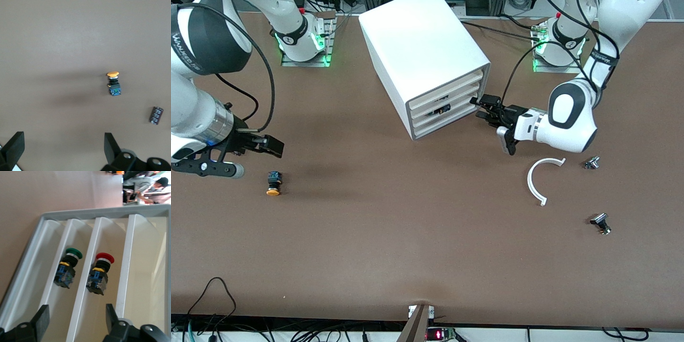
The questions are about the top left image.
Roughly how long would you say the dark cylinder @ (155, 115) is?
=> 2.6 in.
